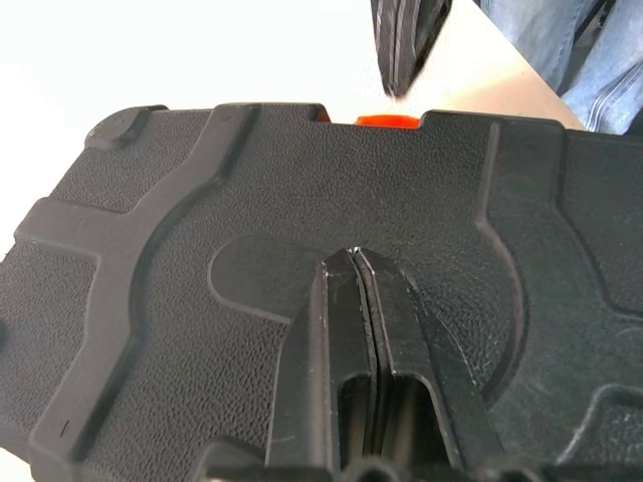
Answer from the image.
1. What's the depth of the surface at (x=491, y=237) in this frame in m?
About 0.11 m.
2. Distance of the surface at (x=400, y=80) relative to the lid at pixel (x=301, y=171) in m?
About 0.05 m.
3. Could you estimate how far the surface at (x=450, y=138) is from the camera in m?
About 0.13 m.
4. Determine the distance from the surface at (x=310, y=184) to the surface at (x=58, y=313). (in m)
About 0.10 m.
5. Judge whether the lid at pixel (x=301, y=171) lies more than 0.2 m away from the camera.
No.
